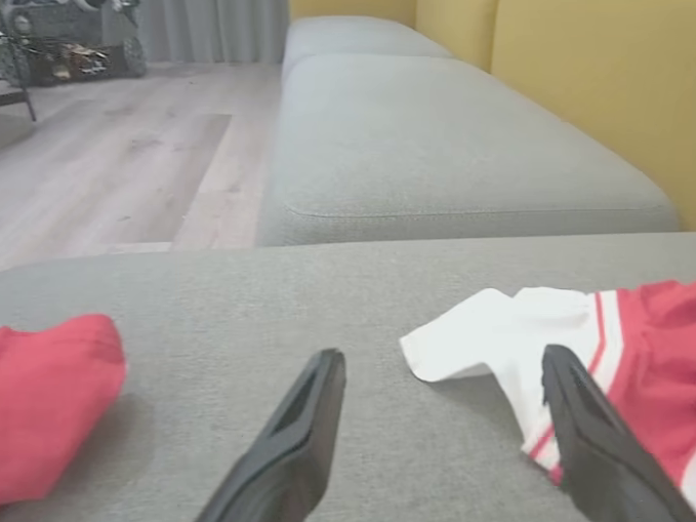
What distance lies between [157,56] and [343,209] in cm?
337.7

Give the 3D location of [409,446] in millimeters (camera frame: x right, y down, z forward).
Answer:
(29, 88, 230)

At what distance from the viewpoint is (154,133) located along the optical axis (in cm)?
208.1

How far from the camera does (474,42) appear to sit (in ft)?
5.37

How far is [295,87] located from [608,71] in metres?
0.65

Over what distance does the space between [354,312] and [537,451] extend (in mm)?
156

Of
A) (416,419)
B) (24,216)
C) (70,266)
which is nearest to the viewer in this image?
(416,419)

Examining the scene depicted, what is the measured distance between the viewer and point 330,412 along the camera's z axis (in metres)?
0.09

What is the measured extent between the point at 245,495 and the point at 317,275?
32.1 cm

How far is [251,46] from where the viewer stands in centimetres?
354.7

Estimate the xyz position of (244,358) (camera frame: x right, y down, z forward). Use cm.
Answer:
(-5.9, 5.7, 29.9)

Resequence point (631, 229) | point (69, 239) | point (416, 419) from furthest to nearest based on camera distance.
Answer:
point (69, 239), point (631, 229), point (416, 419)

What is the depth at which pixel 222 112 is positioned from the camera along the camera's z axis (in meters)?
2.39

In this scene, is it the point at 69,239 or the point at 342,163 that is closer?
the point at 342,163

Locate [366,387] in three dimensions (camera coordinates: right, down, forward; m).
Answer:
(0.010, 0.068, 0.267)

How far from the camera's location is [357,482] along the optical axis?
21.6 centimetres

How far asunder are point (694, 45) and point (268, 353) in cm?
72.3

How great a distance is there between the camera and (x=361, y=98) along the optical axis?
0.96m

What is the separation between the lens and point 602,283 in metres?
0.35

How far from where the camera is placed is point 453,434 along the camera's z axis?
234 millimetres

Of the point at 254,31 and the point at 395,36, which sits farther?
the point at 254,31

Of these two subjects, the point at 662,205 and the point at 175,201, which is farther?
the point at 175,201

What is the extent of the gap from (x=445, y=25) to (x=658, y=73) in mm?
1386
